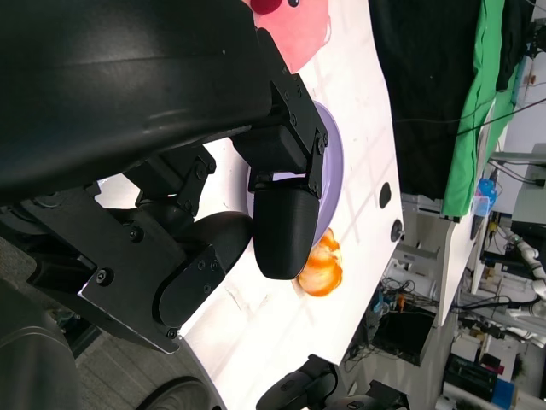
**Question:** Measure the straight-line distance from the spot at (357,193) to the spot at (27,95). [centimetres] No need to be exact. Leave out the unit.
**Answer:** 60

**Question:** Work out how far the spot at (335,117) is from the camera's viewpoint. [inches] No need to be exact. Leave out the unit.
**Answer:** 20

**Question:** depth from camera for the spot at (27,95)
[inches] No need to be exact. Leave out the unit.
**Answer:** 2

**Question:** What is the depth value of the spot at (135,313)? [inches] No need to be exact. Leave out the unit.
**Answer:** 4

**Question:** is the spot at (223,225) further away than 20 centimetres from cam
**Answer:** No

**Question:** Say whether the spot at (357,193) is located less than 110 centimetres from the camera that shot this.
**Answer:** Yes

